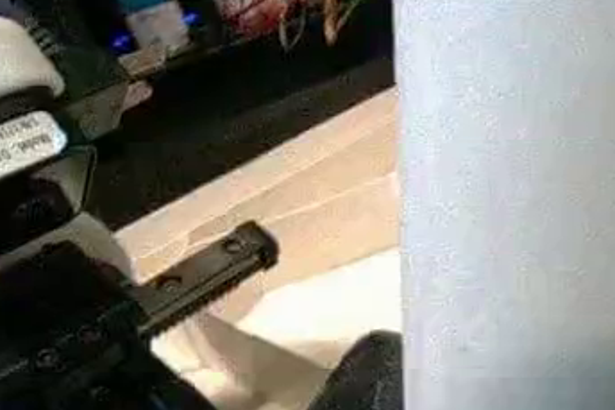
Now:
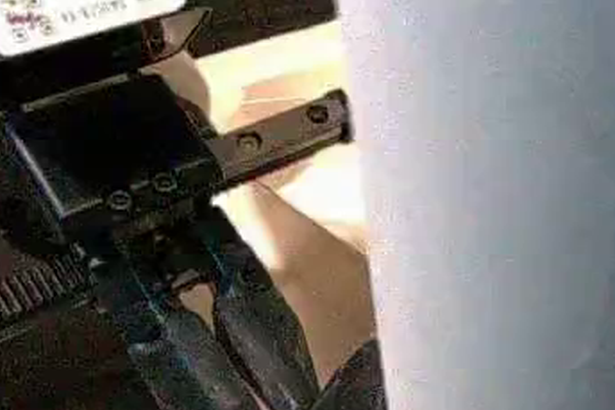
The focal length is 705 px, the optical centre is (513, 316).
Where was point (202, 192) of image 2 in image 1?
[130, 336]
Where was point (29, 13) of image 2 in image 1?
out of view
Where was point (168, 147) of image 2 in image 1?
[83, 306]
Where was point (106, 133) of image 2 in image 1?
[19, 306]
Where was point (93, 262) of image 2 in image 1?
out of view
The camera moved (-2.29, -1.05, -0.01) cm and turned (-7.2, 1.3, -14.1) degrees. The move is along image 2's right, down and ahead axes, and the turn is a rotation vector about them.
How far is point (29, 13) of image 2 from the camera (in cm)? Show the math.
Match in image 1: out of view, so can't triangulate
Depth by eye ≈ 14.4 cm
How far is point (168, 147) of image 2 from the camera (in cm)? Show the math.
Match in image 1: (83, 306)
Lens distortion: small
Without the rotation = (83, 306) rotated by (7.2, -1.3, 14.1) degrees = (79, 106)
Disparity in x = 79 − 168 = -89 px
Pixels from centre = 79 − 513 = -434 px
Depth = (focal length × move right − pixels from centre × move ahead) / disparity = (705 × (-2.29) − (-434) × (-0.01)) / (-89) = (-1614.45 − 4.34) / (-89) = -1618.79 / (-89) = 18.2 cm
